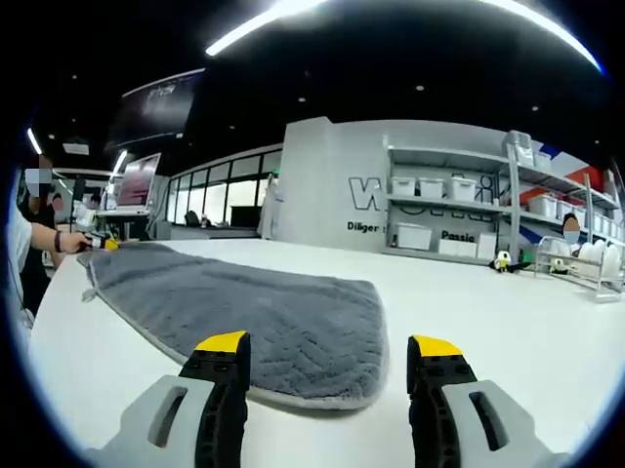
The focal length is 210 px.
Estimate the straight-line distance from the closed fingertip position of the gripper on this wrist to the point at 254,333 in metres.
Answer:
0.078

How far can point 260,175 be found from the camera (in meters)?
4.085

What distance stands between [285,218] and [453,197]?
2.310 metres

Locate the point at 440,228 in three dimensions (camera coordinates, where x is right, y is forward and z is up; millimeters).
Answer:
(1498, 2339, 193)

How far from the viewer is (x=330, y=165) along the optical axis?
9.541 feet

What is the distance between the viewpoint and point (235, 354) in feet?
0.248

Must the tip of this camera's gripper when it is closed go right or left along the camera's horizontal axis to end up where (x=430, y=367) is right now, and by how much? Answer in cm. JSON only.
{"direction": "right", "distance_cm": 3.5}

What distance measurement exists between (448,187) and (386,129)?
4.484 feet

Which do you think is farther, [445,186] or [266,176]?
[266,176]

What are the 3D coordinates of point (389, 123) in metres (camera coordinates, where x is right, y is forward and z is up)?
(0.965, 2.569, 1.782)

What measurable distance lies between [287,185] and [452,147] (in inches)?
98.75

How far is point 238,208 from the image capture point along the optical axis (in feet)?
13.807

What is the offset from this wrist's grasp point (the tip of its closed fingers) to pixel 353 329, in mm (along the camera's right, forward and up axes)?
(16, 55, -26)

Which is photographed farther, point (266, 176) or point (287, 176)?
point (266, 176)

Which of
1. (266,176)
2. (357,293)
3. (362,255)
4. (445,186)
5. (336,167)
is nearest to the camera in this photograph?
(357,293)

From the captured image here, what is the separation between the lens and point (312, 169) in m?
2.917

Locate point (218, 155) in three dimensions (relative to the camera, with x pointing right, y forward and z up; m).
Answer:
(-2.712, 4.464, 2.274)

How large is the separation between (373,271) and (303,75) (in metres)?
2.530

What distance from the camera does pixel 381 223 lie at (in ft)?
8.532

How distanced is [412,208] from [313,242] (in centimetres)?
145.7

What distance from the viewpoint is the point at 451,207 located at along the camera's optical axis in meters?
2.066

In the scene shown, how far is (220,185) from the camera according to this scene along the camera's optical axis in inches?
180.92

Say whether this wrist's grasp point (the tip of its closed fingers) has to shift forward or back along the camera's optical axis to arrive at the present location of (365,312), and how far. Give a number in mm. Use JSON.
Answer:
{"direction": "forward", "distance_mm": 100}

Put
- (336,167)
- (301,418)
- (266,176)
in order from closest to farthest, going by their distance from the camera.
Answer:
1. (301,418)
2. (336,167)
3. (266,176)

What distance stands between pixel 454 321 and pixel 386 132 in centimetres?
302.6

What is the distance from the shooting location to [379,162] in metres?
2.657

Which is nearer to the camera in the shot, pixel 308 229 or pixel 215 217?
pixel 308 229
